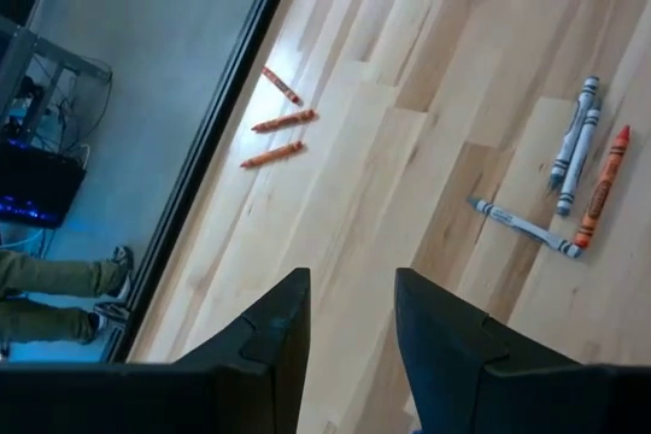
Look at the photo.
Question: From the wrist camera view, how far is the grey-silver crayon seen at (496, 212) from the fingertips?
(A) 9.4 inches
(B) 6.0 inches
Answer: A

Question: How long is a straight line from the fingertips to the orange crayon seen at (611, 166)?
(A) 10.2 inches
(B) 4.7 inches
Answer: A

